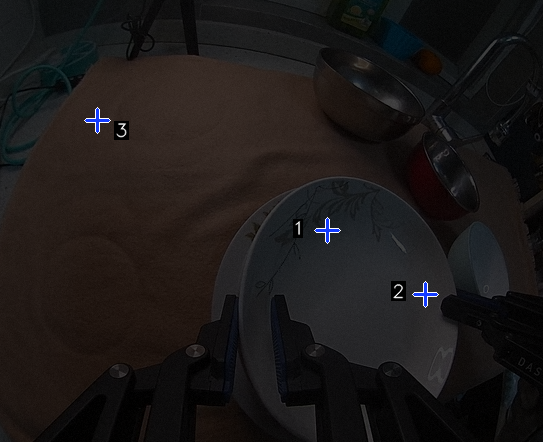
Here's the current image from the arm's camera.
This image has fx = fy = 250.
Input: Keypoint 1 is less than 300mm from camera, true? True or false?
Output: true
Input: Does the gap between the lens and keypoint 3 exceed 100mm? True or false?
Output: true
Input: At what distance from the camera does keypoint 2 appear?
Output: 169mm
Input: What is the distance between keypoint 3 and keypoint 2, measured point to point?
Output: 340mm
